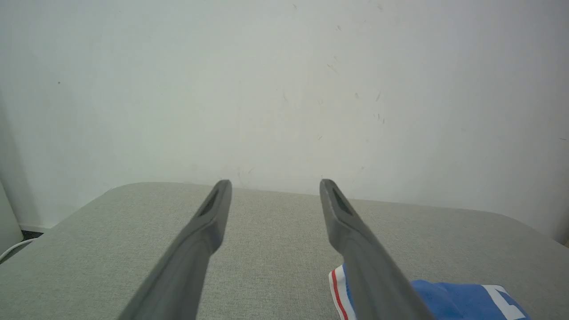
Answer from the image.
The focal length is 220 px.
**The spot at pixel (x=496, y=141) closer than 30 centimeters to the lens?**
No.

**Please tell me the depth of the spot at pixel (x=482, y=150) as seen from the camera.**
The spot at pixel (x=482, y=150) sits about 68.5 centimeters away.

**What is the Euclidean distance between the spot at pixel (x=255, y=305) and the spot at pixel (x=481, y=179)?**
The distance is about 85.8 centimeters.

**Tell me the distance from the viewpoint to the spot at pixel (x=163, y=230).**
Roughly 35.9 centimeters.

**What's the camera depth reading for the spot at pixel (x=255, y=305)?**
Close to 25.0 centimeters.

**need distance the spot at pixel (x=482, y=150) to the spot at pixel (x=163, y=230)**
Looks like 91.2 centimeters.

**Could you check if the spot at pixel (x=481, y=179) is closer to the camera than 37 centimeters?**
No.

